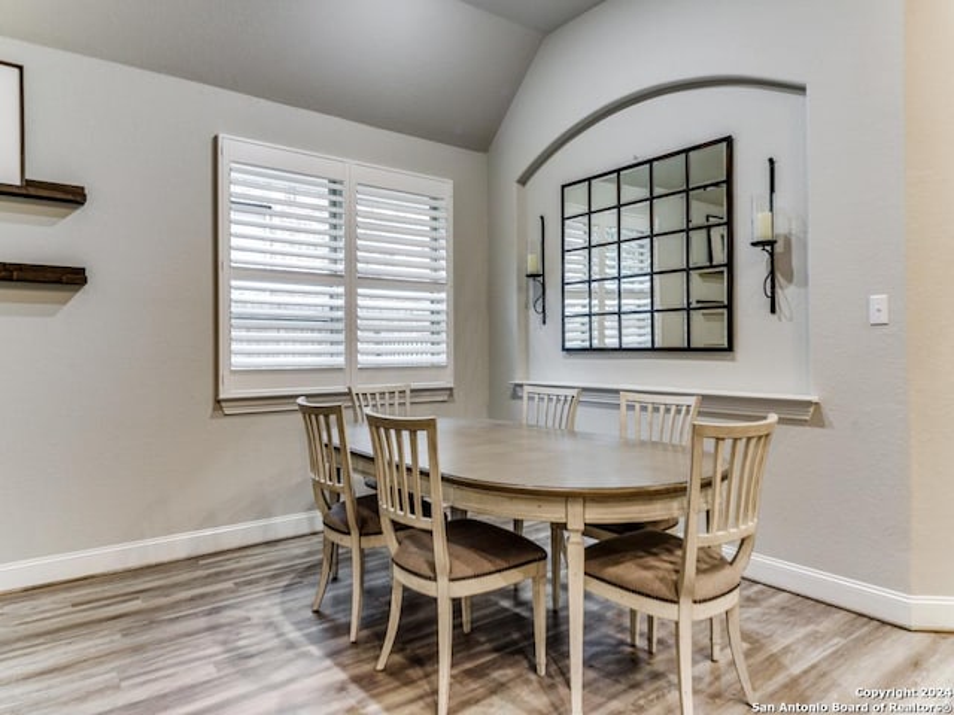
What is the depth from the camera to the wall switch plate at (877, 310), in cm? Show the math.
Edges: (878, 294), (879, 325)
Physical size parallel to the image plane ≈ 13.3 cm
Size in the image = √((879 − 878)² + (325 − 294)²) = 31 px
Focal length ≈ 590 px
Depth = focal length × physical size / size in the image = 590 × 13.3 / 31 = 253.1 cm
